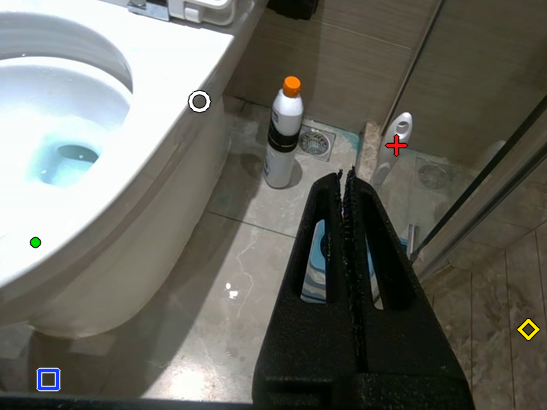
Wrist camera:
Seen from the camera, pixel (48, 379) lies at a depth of 65.6 cm.
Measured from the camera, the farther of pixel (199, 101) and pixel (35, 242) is pixel (199, 101).
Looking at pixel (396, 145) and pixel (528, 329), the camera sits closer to pixel (396, 145).
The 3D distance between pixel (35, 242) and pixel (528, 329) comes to 89.3 cm.
